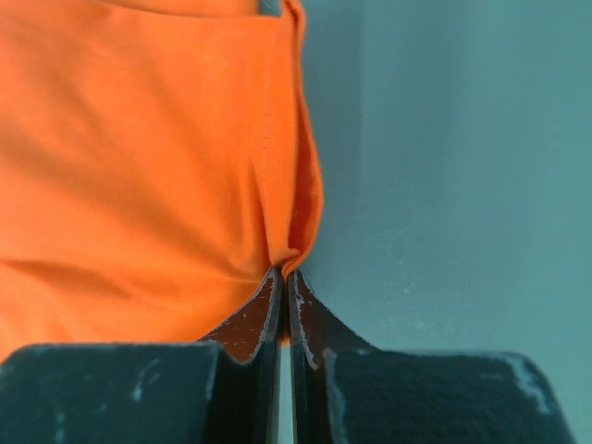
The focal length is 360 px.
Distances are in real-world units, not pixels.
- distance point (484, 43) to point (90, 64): 16.0 cm
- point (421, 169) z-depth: 15.3 cm
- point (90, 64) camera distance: 15.0 cm
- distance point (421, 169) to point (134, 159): 12.2 cm
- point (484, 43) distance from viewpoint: 14.0 cm
